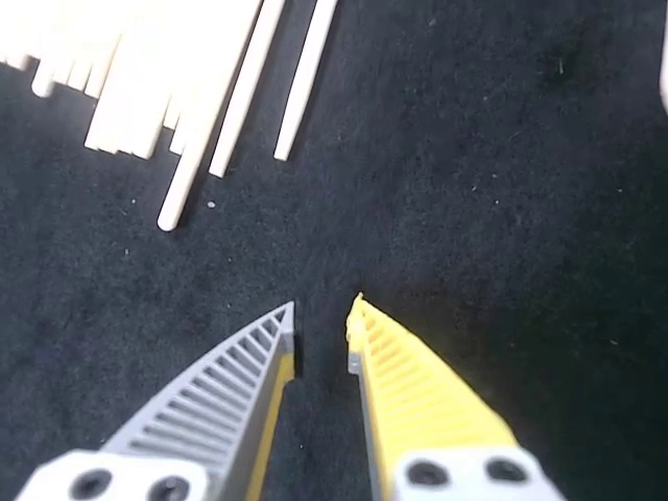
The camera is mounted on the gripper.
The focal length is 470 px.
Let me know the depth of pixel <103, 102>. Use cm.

15.5

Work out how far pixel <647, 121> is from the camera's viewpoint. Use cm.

13.6

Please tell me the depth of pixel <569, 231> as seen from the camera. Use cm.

13.7

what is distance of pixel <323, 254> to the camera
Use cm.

14.6

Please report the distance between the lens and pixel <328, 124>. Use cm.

14.7

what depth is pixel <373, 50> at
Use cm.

14.6

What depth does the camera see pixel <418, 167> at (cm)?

14.3

